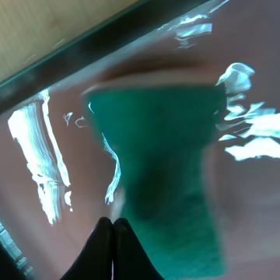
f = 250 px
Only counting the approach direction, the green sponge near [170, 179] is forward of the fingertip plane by 3.5 centimetres.
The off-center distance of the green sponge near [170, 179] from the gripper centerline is 3.0 centimetres to the right.
